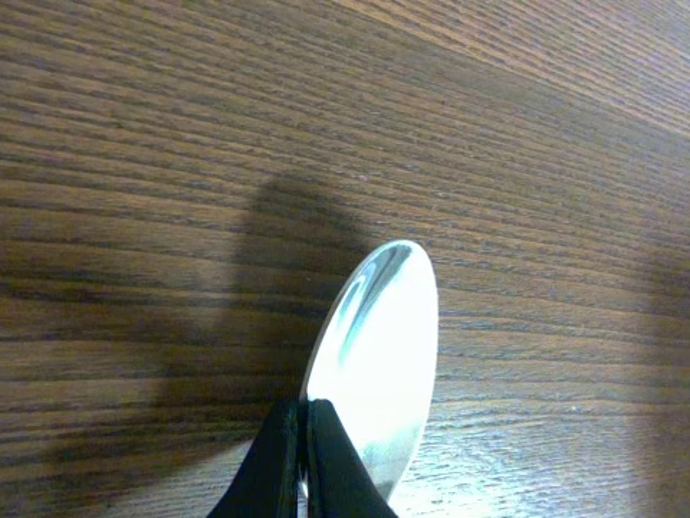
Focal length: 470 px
camera-nearest of the spot at pixel (183, 118) and the spot at pixel (423, 239): spot at pixel (183, 118)
the spot at pixel (293, 390) range from camera (centimeters): 10.4
camera range to the spot at pixel (144, 425) (centimeters): 8.8
more distant of the spot at pixel (414, 453) / the spot at pixel (651, 264): spot at pixel (651, 264)
depth to the spot at pixel (273, 210) (centimeters): 10.3
the spot at pixel (144, 425) to the spot at pixel (273, 210) dist (centimeters): 5.1
